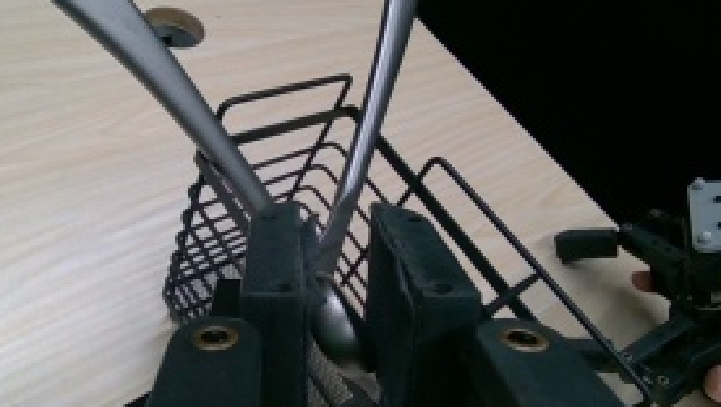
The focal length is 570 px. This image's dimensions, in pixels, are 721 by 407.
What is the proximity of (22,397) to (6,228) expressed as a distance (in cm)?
9.5

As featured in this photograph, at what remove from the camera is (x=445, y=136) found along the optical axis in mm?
475

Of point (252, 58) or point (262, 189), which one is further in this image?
point (252, 58)

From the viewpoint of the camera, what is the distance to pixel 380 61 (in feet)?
0.756

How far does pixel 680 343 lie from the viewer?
13.49 inches

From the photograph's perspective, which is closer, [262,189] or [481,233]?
[262,189]

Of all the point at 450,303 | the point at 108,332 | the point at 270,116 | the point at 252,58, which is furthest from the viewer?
the point at 252,58

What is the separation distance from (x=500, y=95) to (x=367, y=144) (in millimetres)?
1262

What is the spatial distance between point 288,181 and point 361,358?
29.3cm

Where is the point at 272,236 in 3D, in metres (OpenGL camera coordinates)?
(-0.015, -0.006, -0.095)

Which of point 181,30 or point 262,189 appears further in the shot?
point 181,30

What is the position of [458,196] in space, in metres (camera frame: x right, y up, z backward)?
(0.071, 0.005, -0.434)

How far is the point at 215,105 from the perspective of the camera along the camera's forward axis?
39.8 centimetres

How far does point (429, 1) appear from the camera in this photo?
1508 mm

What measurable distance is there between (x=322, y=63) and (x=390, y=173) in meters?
0.119

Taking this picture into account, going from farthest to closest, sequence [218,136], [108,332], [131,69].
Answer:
[108,332] > [218,136] > [131,69]

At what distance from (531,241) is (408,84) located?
167 mm

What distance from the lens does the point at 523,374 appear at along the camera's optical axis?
6.7cm

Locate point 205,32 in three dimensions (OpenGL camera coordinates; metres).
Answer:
(-0.124, 0.136, -0.442)

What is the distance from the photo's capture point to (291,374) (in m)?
0.079

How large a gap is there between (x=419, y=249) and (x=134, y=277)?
246mm

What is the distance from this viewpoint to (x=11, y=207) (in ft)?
0.956

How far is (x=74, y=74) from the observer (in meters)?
0.365
